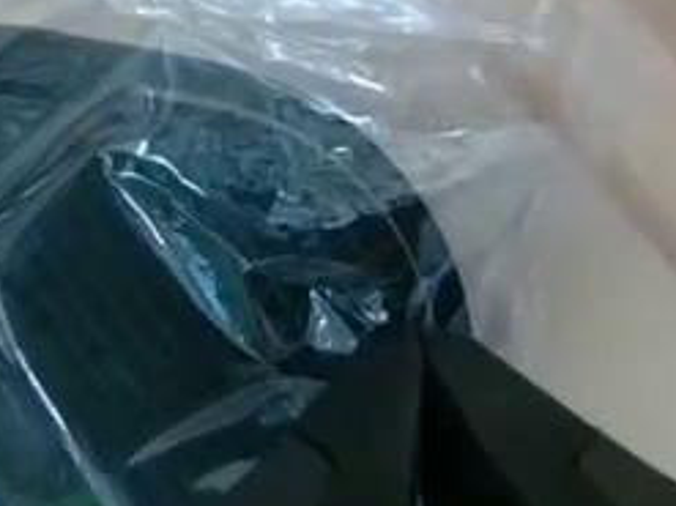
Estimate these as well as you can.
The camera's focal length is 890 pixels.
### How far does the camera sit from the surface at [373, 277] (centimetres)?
10.7 centimetres.

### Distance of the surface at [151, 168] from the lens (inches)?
4.3 inches.

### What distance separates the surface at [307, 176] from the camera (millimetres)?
106 millimetres.

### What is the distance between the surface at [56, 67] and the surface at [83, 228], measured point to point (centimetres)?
2.0 centimetres.

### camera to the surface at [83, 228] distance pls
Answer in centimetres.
11.0 centimetres.

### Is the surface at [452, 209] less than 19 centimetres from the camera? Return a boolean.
True

